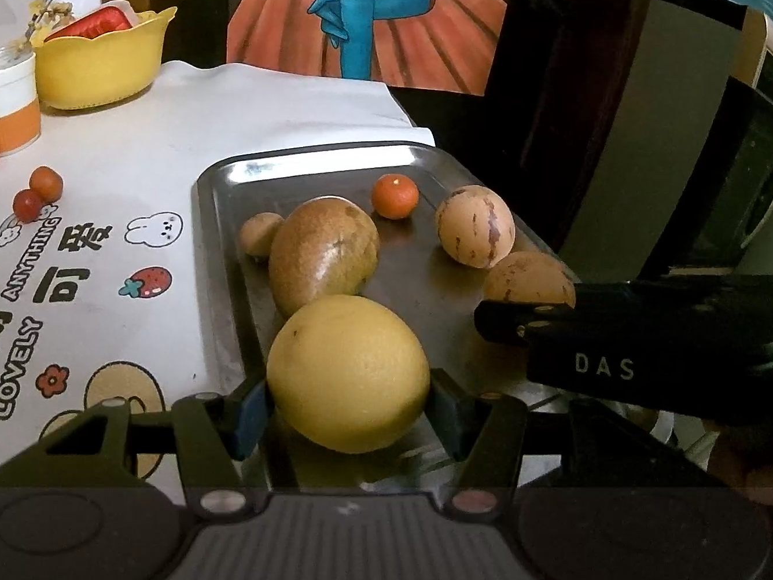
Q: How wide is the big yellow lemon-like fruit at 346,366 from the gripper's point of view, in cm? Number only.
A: 5.2
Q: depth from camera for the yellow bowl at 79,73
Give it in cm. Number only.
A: 36.4
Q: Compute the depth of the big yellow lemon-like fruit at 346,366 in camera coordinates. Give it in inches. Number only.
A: 4.9
